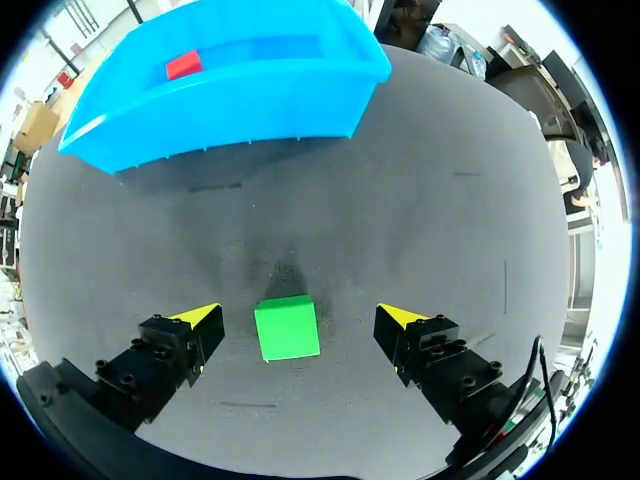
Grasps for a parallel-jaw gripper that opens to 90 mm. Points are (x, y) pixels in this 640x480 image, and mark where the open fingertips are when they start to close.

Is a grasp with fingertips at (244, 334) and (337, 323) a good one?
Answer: Yes

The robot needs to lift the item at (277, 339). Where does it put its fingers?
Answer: [[246, 326], [333, 314]]

